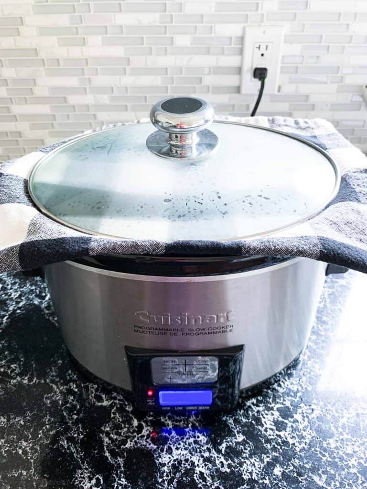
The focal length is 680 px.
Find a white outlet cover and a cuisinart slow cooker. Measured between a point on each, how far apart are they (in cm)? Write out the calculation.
White outlet cover: at (269, 64), depth ≈ 116.0 cm
Cuisinart slow cooker: at (183, 292), depth ≈ 66.5 cm
Offset in the image plane ≈ 38.2 cm
Depth offset = 116.0 − 66.5 = 49.5 cm
Straight-line distance = √(offset in the image plane² + depth offset²) = √(38.2² + 49.5²) = 62.5 cm
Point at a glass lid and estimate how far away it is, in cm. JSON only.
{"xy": [182, 178], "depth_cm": 74.5}
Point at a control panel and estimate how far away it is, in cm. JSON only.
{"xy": [185, 379], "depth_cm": 72.1}
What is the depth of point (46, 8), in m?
1.117
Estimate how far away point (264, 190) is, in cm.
73.2
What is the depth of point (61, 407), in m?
0.778
